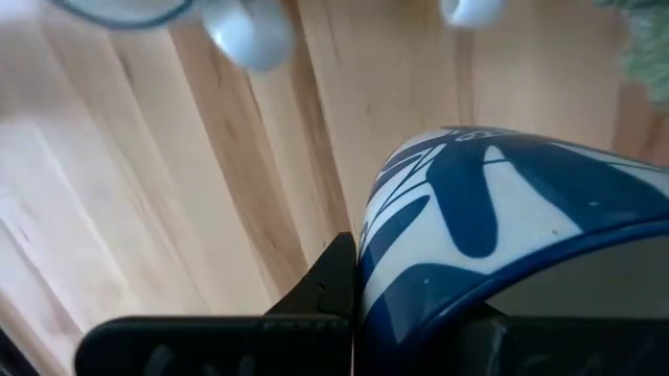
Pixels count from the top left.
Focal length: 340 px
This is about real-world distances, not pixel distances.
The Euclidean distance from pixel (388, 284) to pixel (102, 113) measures 271mm.
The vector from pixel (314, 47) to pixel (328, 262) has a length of 172mm.
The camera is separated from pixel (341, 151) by 242mm.
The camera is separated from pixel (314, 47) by 215mm.
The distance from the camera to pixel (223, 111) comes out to 239mm.
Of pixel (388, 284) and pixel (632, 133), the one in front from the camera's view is pixel (388, 284).
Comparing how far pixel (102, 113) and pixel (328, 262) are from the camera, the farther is pixel (102, 113).
